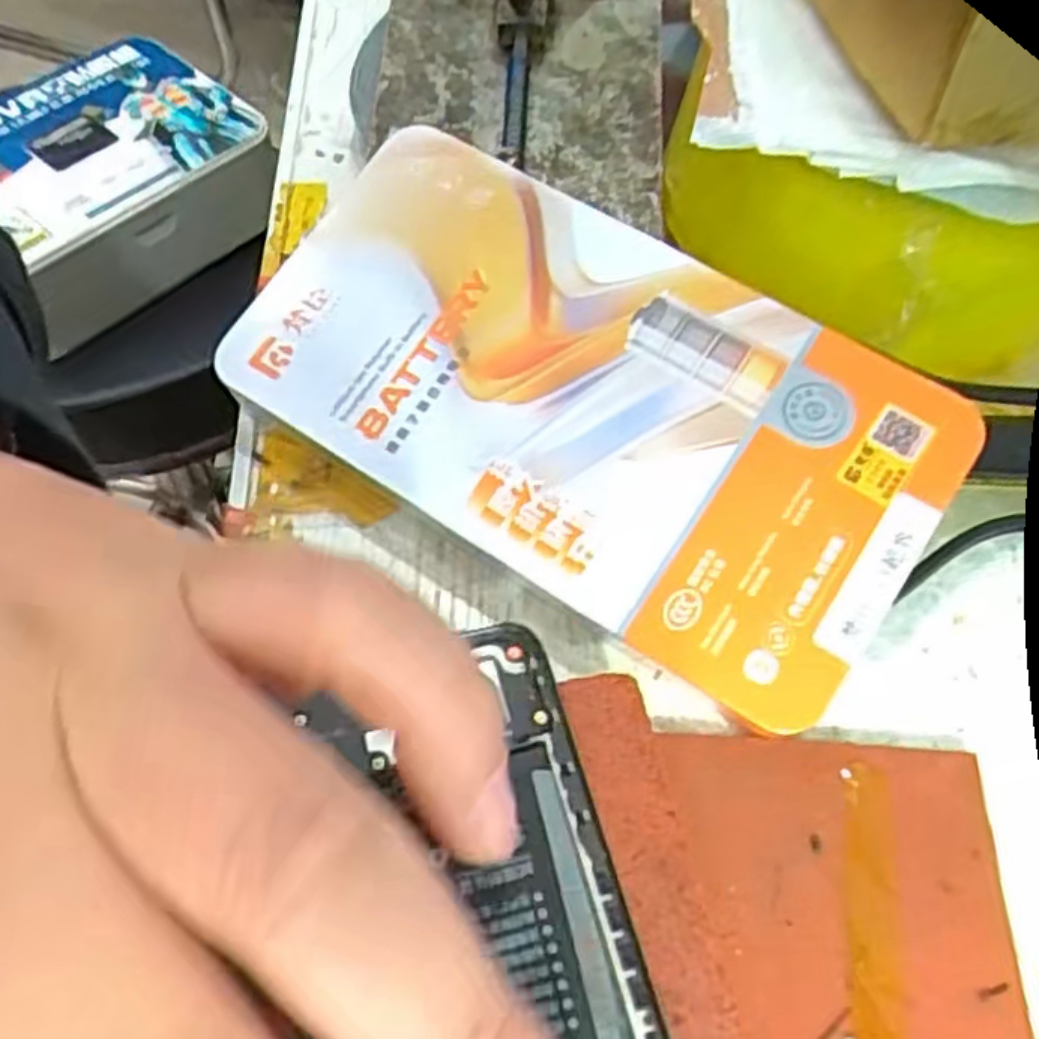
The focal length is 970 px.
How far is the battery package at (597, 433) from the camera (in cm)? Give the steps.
Edges: (260, 292), (890, 609)
Physical size ≈ 16.9 cm
Apparent size = √((890 - 260)² + (609 - 292)²) = 705 px
Distance = focal length · physical size / apparent size = 970 · 16.9 / 705 = 23.3 cm
